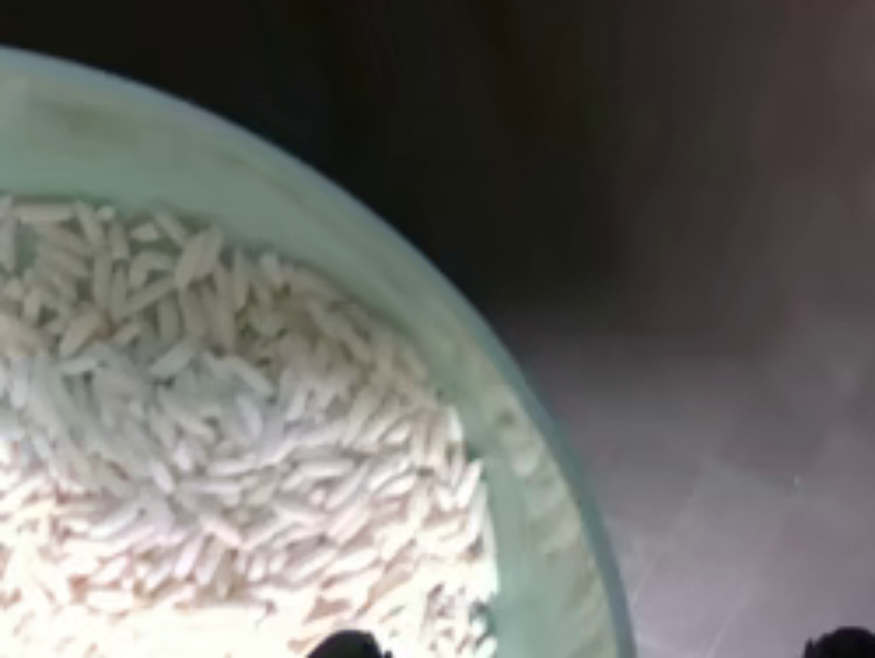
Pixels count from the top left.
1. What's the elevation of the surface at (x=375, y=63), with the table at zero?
It's 0.000 m up.
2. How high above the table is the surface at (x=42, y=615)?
Its height is 0.016 m.
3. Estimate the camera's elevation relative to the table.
The camera is at 0.136 m.
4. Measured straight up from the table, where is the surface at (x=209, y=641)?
Its height is 0.017 m.
